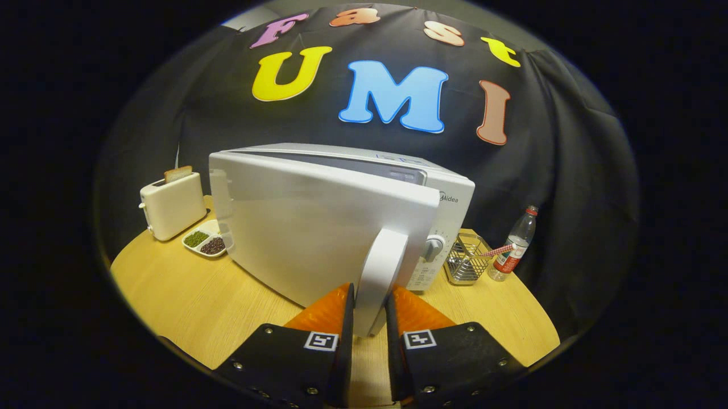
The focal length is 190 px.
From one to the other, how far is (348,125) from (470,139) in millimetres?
397

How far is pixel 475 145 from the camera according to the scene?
50.6cm

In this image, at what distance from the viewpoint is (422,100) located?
469 mm

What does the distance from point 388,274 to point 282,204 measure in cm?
11.0

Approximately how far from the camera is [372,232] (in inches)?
5.16

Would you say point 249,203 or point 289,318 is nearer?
point 249,203

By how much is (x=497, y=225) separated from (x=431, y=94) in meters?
0.58

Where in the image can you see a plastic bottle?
(515,244)

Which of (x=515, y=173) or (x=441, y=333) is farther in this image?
(x=515, y=173)

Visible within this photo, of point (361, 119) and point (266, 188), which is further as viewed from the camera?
point (361, 119)

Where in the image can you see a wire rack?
(466, 261)

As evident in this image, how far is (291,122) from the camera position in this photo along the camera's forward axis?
520 mm

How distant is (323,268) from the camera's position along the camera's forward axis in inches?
6.50

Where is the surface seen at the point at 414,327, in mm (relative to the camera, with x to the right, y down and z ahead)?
(24, 71, 79)

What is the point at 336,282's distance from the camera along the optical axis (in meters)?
0.17

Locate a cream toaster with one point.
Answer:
(173, 205)

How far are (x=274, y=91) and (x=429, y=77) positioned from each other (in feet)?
1.77

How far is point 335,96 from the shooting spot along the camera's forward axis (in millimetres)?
484

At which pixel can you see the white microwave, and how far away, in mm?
[449,207], 211 mm

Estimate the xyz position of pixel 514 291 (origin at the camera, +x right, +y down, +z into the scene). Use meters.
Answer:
(0.332, 0.210, 0.288)

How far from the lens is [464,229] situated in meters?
0.60
